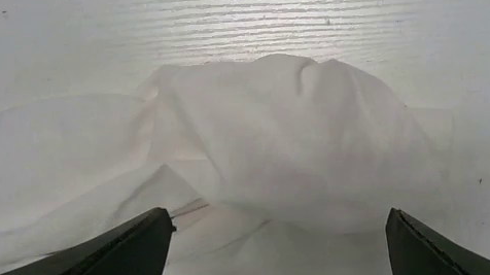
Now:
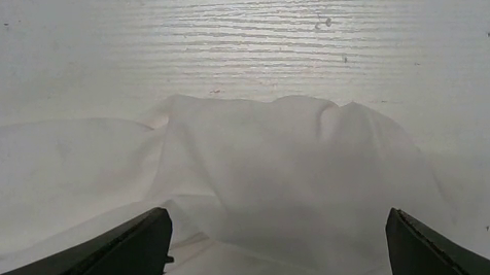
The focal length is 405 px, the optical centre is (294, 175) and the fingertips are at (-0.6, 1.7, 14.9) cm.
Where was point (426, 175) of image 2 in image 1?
[414, 130]
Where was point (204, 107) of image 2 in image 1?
[190, 73]
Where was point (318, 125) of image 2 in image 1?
[299, 83]
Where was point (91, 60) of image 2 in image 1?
[84, 40]
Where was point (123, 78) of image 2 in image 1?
[115, 56]
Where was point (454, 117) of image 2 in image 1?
[439, 72]
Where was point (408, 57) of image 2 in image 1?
[390, 15]
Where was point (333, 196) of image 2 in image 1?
[320, 154]
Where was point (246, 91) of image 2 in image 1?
[234, 60]
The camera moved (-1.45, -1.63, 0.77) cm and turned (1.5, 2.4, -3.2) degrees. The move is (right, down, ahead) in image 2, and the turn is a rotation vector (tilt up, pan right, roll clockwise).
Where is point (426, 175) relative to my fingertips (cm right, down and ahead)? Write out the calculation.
In image 1: (414, 130)
Lens distortion: small
With the camera's turn undone = (414, 130) rotated by (-1.5, -2.4, 3.2) degrees = (398, 147)
Parallax in x = 398 - 426 = -28 px
Pixels from centre = 398 - 294 = 104 px
Depth = (focal length * move right - pixels from centre * move ahead) / parallax = (405 * (-1.45) - 104 * 0.77) / (-28) = (-587.25 - 80.08) / (-28) = -667.33 / (-28) = 23.8 cm
Right of the camera = (x - centre x) * depth / focal length = (426 - 294) * 23.8 / 405 = 7.8 cm
Down from the camera = (y - centre y) * depth / focal length = (175 - 175) * 23.8 / 405 = 0.0 cm
From the fingertips = (right, down, depth) - fingertips = (7.8, 0.0, 23.8) - (-0.6, 1.7, 14.9) = (8.4, -1.7, 8.9) cm
Between the fingers? no
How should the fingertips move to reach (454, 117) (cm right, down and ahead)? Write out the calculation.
In image 1: (439, 72)
Lens distortion: small
With the camera's turn undone = (439, 72) rotated by (-1.5, -2.4, 3.2) degrees = (424, 92)
Parallax in x = 424 - 454 = -30 px
Pixels from centre = 424 - 294 = 130 px
Depth = (focal length * move right - pixels from centre * move ahead) / parallax = (405 * (-1.45) - 130 * 0.77) / (-30) = (-587.25 - 100.1) / (-30) = -687.35 / (-30) = 22.9 cm
Right of the camera = (x - centre x) * depth / focal length = (454 - 294) * 22.9 / 405 = 9.0 cm
Down from the camera = (y - centre y) * depth / focal length = (117 - 175) * 22.9 / 405 = -3.3 cm
From the fingertips = (right, down, depth) - fingertips = (9.0, -3.3, 22.9) - (-0.6, 1.7, 14.9) = (9.6, -5.0, 8.0) cm
Between the fingers? no
